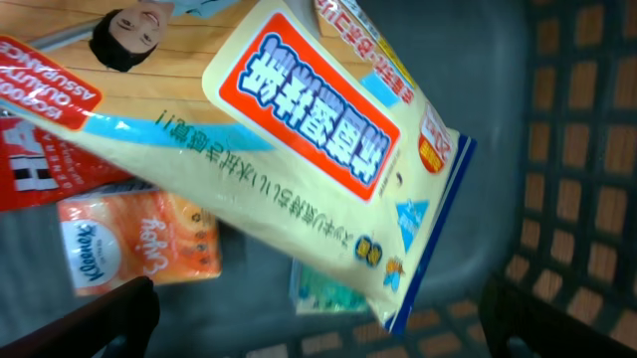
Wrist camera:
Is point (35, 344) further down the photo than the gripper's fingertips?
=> Yes.
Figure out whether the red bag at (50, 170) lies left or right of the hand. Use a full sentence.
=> For alignment with the red bag at (50, 170), the direction of travel is left.
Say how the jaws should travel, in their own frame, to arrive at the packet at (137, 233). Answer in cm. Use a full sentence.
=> Using the gripper's own axes, the move from the fingertips to the packet at (137, 233) is 9.5 cm left, 2.8 cm down and 6.9 cm forward.
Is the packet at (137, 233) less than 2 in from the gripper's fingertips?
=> No.
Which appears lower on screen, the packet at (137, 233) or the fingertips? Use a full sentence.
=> The fingertips are lower in the picture.
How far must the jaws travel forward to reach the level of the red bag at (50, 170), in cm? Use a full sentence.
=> The forward distance from the fingertips along the approach axis to the red bag at (50, 170) is 6.8 cm.
